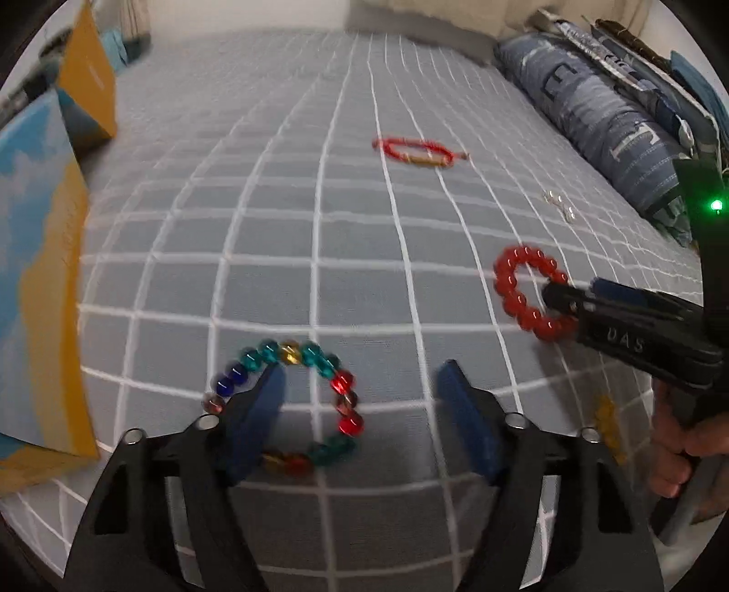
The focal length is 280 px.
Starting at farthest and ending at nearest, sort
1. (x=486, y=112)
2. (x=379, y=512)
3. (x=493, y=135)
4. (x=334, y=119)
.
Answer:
(x=486, y=112) → (x=493, y=135) → (x=334, y=119) → (x=379, y=512)

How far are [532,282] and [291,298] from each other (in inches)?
6.18

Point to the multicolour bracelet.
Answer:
(285, 407)

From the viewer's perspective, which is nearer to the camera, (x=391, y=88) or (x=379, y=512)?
(x=379, y=512)

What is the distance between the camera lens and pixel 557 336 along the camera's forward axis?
14.5 centimetres

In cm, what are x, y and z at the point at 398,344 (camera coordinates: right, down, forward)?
(1.7, 2.2, 13.0)

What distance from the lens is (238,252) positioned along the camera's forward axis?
0.463 ft

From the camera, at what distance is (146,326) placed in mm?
111

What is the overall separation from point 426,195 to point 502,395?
0.486ft

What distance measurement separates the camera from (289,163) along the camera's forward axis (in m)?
0.20

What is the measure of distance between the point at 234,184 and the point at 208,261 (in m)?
0.07

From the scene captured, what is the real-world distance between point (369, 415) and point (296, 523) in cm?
5.6

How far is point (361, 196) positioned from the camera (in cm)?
18.0

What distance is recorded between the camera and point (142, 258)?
0.422 ft

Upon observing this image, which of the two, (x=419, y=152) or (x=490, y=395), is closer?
(x=490, y=395)

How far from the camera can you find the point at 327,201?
17.2cm

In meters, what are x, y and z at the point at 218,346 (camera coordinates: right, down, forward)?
(-0.066, 0.022, 0.116)

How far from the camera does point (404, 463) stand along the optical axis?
9.9cm
